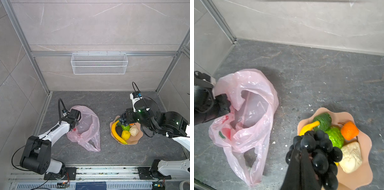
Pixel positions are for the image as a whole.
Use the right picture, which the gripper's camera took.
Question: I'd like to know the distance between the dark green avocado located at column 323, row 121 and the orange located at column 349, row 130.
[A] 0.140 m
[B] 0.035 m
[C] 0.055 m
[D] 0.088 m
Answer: D

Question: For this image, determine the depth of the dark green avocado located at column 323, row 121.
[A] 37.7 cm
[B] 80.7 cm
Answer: A

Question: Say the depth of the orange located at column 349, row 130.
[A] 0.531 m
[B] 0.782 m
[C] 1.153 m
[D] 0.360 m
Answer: D

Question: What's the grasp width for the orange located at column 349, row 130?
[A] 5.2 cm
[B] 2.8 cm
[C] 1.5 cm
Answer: A

